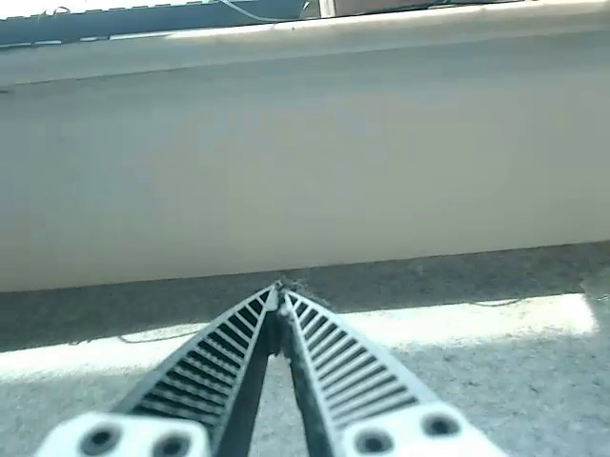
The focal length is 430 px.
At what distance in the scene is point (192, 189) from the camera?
486mm

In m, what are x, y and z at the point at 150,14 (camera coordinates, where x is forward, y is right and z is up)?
(0.408, -0.147, 0.202)

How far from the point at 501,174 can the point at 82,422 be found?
492 mm

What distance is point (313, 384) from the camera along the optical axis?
92 millimetres

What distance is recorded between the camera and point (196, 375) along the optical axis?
0.093 m

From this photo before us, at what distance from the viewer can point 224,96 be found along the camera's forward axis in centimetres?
44.5

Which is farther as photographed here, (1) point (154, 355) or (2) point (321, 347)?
(1) point (154, 355)

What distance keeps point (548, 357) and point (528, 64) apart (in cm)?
28.6

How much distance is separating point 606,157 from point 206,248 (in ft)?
1.529

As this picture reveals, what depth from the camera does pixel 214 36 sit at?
1.290ft

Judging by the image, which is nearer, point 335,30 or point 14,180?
point 335,30

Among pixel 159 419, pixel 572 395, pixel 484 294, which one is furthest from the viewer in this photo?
pixel 484 294

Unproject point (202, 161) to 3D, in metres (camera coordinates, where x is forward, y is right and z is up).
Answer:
(0.473, -0.113, 0.074)

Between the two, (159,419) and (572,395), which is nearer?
(159,419)

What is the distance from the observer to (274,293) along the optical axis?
13.0cm

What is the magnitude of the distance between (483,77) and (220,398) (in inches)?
17.63

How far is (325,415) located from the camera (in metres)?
0.083

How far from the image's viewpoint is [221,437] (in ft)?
0.255

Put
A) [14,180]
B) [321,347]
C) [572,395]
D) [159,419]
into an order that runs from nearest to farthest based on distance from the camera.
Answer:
[159,419] < [321,347] < [572,395] < [14,180]

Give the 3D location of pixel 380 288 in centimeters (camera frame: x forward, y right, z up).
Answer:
(46.3, 8.1, -6.6)

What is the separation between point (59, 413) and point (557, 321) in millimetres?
428

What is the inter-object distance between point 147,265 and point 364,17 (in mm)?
365

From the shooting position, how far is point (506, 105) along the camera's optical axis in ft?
1.487
